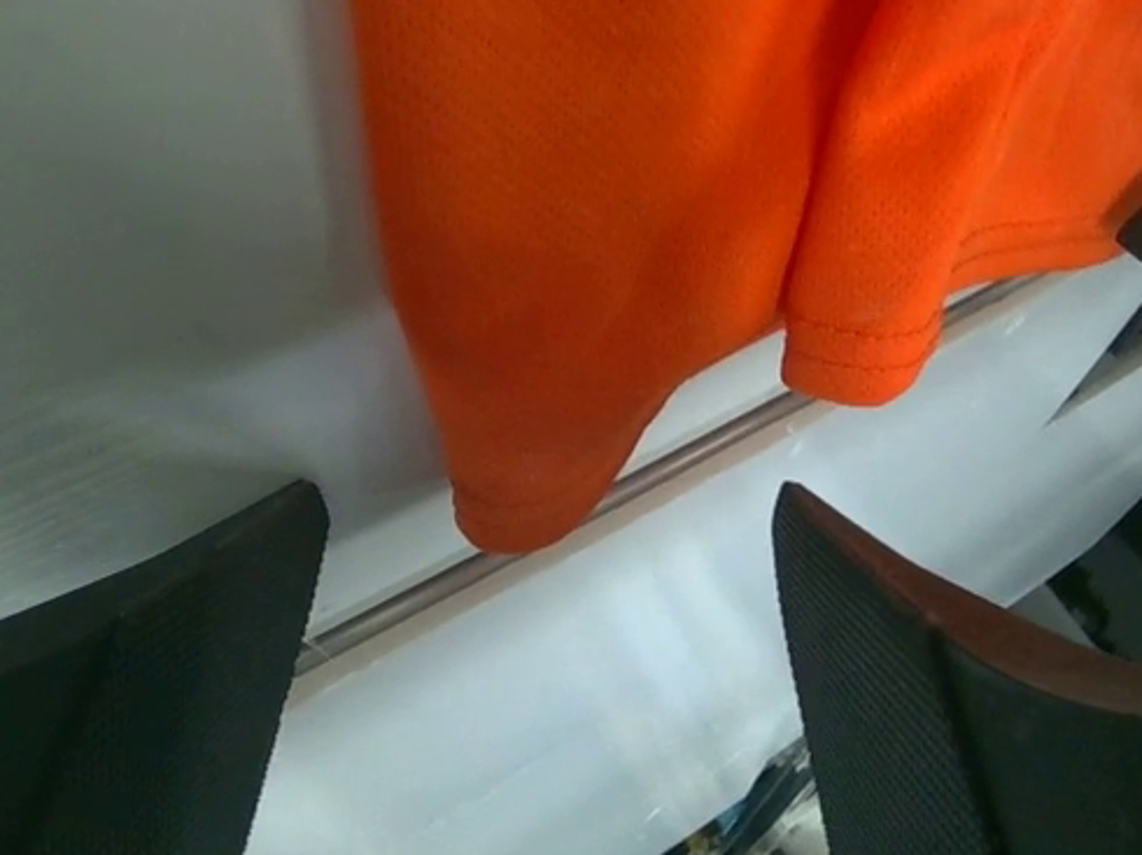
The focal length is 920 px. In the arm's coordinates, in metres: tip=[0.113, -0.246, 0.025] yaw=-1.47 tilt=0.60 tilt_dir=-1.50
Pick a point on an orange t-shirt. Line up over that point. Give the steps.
Orange t-shirt: at (765, 103)
Where the gripper would land: (534, 484)
Gap right in the image ~ 0.045 m
Gap up in the image ~ 0.052 m
Image right, in the arm's axes = (cos(yaw), sin(yaw)) = (cos(-1.47), sin(-1.47)) = (0.101, -0.995)
Image up, in the arm's axes = (-sin(yaw), cos(yaw)) = (0.995, 0.101)
Move = gap right * image right + gap up * image up = 0.045 * (0.101, -0.995) + 0.052 * (0.995, 0.101) = (0.056, -0.040) m
Goal = tip + move = (0.113, -0.246) + (0.056, -0.040) = (0.169, -0.286) m
Distance to move = sqrt(0.056**2 + (-0.040)**2) = 0.069 m
Already lined up (within 0.02 m)? 0.069 >= 0.02, so no
